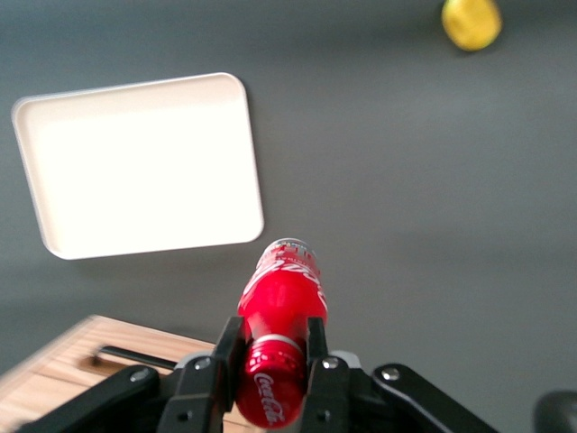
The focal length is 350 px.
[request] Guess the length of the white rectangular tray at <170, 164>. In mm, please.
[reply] 373 mm
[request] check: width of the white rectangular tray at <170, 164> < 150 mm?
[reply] No
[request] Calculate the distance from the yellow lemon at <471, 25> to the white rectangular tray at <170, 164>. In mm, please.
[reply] 477 mm
